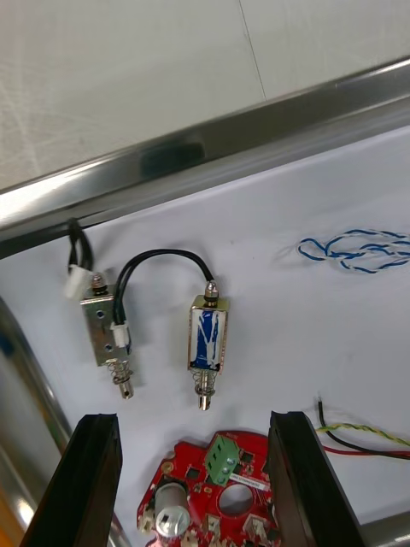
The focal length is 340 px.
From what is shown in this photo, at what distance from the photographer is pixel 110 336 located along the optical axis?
0.14m

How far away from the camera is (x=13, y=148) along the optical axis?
0.441 feet

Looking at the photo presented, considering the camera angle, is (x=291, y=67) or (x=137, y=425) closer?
(x=291, y=67)

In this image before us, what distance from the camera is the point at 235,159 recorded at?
140mm

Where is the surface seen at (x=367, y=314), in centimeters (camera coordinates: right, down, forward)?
(8.4, 2.4, 16.3)

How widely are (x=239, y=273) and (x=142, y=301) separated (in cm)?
4.6

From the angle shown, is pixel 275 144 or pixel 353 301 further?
pixel 353 301

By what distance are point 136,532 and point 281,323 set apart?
0.15m

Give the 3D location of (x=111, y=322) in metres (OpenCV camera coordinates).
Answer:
(-0.036, 0.024, 0.141)

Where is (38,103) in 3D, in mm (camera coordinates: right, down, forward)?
(-62, -64, 131)

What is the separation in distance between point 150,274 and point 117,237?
2.2 centimetres

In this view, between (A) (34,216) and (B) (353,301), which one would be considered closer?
(A) (34,216)

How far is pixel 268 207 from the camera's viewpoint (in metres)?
0.15

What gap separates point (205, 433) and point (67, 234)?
4.77 inches

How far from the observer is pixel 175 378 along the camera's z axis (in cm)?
16.5

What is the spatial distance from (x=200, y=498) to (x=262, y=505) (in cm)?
3.6

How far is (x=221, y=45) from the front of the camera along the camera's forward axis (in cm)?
13.1

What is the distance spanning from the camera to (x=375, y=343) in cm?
16.8

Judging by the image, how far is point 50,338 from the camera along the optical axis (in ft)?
0.50

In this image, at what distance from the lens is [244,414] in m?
0.17

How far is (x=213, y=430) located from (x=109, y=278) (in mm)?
97
